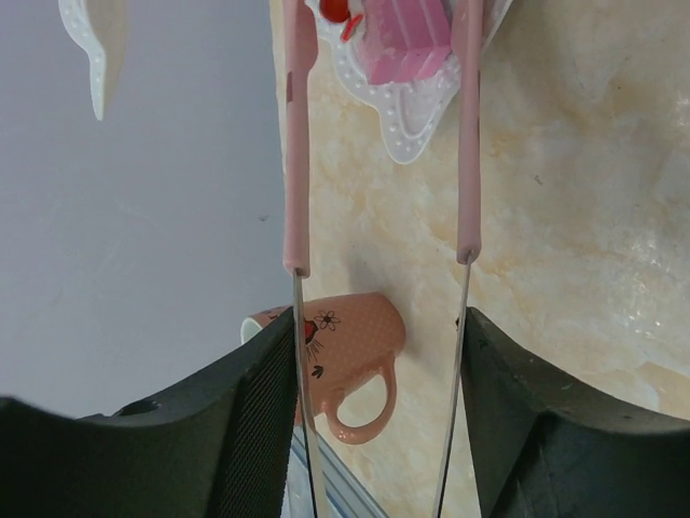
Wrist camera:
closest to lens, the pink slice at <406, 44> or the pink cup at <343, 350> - the pink slice
